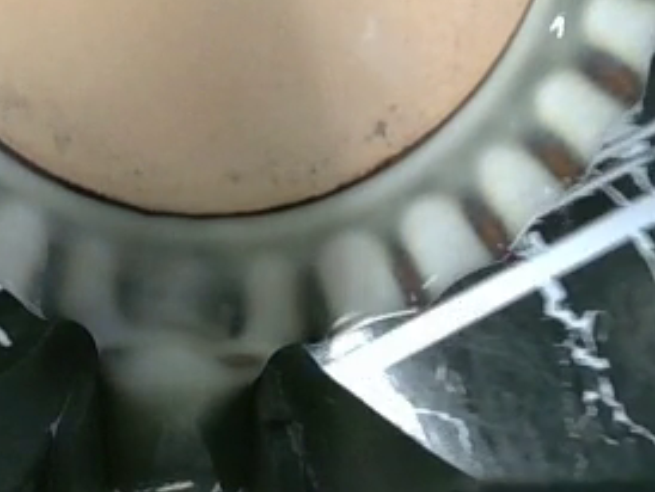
| sensor-to-spot at 646,409 distance | 324 millimeters. |
| estimated depth of the spot at 288,56 | 74 millimeters. |
| the spot at 582,197 observed depth | 329 millimeters. |
| sensor-to-spot at 419,433 distance | 316 millimeters. |
